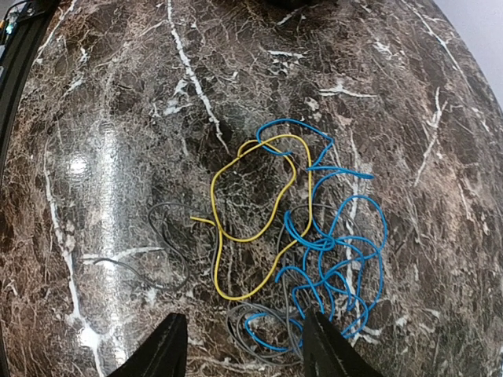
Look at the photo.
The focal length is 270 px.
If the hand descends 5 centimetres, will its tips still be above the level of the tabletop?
Yes.

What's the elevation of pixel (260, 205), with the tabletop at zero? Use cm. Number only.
0.0

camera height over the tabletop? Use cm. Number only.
20.9

